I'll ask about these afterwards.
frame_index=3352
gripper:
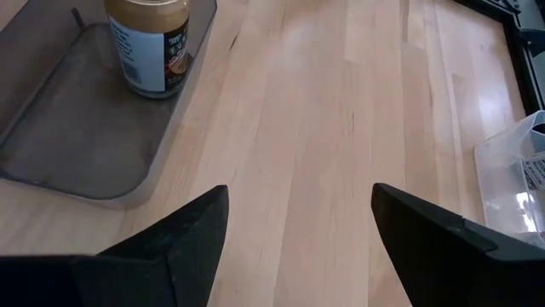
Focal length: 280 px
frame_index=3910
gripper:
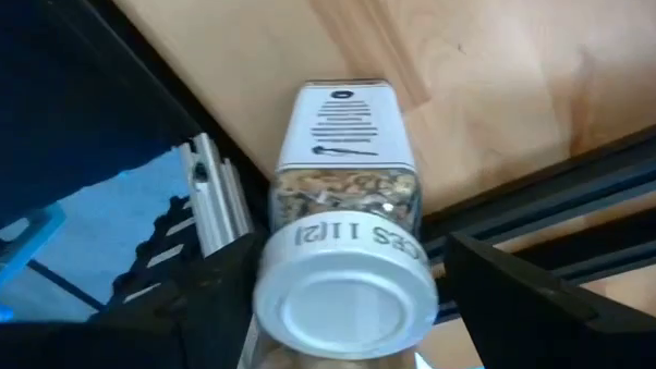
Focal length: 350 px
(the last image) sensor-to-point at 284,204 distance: 9.6 cm
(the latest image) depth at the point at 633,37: 14.4 cm
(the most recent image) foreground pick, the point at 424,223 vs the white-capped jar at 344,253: The white-capped jar at 344,253
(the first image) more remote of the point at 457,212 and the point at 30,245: The point at 457,212
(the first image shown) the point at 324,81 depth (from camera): 35.1 cm
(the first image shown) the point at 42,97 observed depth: 24.4 cm
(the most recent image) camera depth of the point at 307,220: 8.8 cm
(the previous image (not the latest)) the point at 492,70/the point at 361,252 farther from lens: The point at 492,70
